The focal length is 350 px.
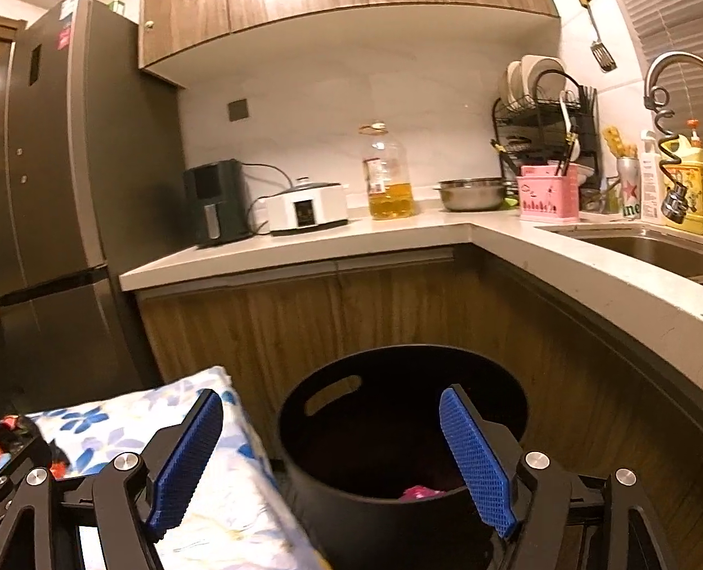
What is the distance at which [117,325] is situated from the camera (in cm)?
81.0

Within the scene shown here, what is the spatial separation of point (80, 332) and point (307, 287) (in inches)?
27.68

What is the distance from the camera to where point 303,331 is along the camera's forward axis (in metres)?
0.886

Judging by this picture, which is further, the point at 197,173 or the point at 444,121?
the point at 444,121

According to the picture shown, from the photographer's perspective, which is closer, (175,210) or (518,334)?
(518,334)

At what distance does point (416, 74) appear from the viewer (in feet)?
3.895

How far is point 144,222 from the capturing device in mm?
993

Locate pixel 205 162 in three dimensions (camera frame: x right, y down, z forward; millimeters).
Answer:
(-612, -529, 1297)

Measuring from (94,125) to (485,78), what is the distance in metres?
1.437

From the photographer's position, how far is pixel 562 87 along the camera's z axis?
84.0 centimetres

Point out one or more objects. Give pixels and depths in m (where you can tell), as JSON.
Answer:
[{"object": "small pink scrap", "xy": [420, 492]}, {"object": "black air fryer", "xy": [215, 200], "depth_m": 1.113}, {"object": "white cooker", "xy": [308, 208], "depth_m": 1.031}, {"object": "pale L-shaped counter", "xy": [392, 234], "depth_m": 0.804}, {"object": "steel bowl", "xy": [470, 194], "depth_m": 1.082}, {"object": "steel sink", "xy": [644, 250]}]

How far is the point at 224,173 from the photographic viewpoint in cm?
112.6

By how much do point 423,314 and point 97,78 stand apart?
1207 millimetres

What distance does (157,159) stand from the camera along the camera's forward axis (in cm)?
107.8

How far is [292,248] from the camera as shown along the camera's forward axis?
82.2 cm

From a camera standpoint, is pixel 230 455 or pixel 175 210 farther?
pixel 175 210

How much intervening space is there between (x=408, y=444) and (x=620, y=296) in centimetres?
30.5

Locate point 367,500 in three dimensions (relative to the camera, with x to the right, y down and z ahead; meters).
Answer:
(0.012, 0.130, 0.179)
